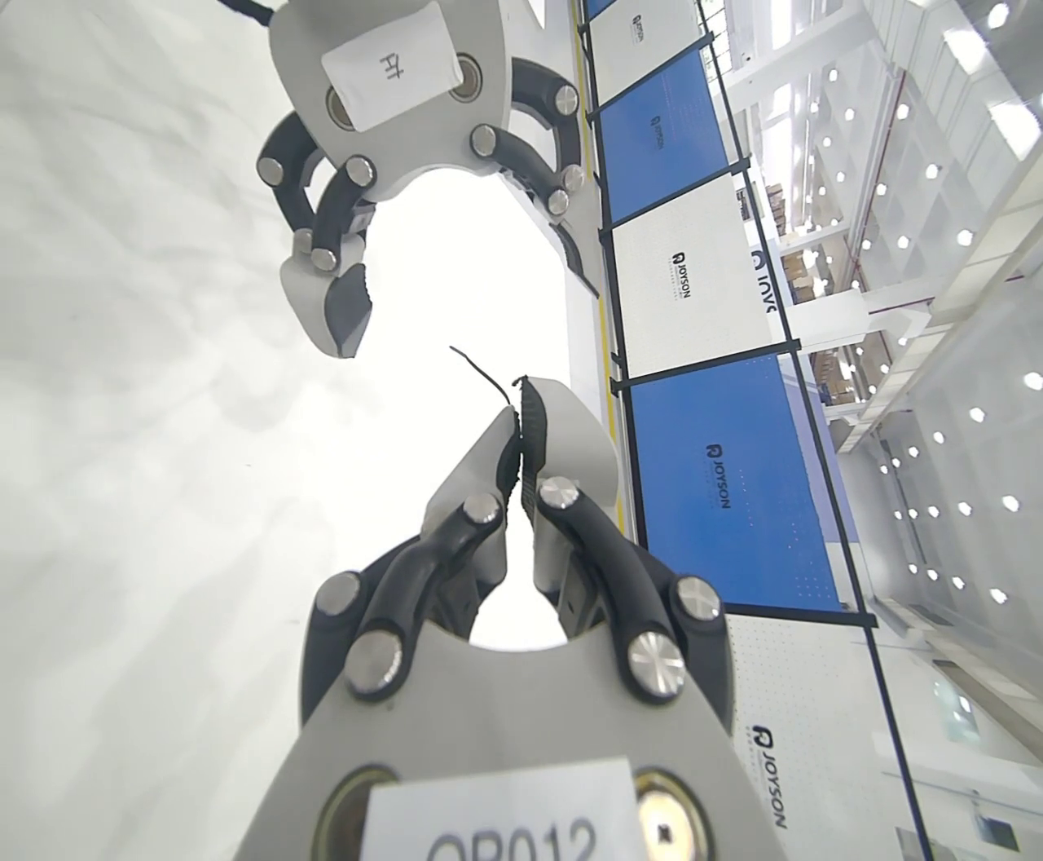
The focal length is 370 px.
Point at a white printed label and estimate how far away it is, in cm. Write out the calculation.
Location: (389, 70)
Edges: (338, 95), (450, 40)
Apparent span = √((450 − 338)² + (95 − 40)²) = 125 px
Real span ≈ 3.8 cm
Depth = focal length × real span ÷ apparent span = 370 × 3.8 ÷ 125 = 11.2 cm
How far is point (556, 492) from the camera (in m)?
0.087
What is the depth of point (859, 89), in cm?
413.6
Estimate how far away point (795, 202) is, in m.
5.260
